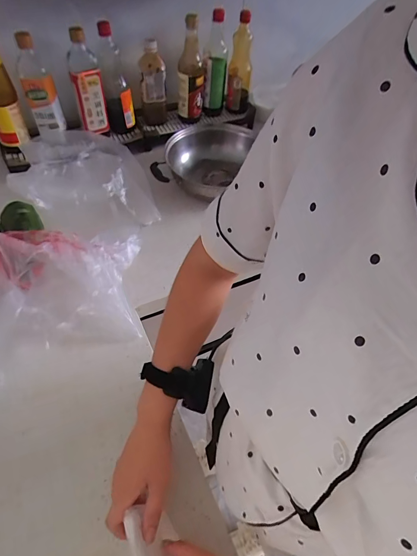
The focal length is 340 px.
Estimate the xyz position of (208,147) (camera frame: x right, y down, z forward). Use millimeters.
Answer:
(-1, -332, 878)

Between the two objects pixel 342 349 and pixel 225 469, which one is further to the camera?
pixel 225 469

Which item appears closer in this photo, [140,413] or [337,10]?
[140,413]

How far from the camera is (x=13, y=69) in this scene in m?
0.702

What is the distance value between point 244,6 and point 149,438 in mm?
969

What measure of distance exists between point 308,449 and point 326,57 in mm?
260

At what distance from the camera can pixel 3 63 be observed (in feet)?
2.258

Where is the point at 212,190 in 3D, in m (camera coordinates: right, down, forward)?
(0.009, -0.192, 0.755)

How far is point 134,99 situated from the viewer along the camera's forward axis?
866 mm

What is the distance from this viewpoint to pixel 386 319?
183mm

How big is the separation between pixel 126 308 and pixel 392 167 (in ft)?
1.645

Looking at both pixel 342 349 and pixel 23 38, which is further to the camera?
pixel 23 38

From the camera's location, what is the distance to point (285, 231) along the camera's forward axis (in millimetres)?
249

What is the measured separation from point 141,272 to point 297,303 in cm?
51.4

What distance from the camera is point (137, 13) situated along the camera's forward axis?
70.3cm

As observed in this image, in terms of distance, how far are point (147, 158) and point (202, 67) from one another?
10.07 inches

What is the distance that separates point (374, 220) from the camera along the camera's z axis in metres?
0.193

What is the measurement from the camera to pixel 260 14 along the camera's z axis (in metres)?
0.898

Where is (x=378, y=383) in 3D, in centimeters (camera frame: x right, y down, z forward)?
(9.0, 5.6, 18.3)

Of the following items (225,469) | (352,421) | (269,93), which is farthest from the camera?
(269,93)

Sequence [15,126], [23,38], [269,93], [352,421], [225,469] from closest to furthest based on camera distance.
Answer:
1. [352,421]
2. [225,469]
3. [23,38]
4. [15,126]
5. [269,93]

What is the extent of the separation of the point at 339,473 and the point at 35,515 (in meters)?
0.437

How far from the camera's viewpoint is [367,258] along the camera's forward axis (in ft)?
0.639
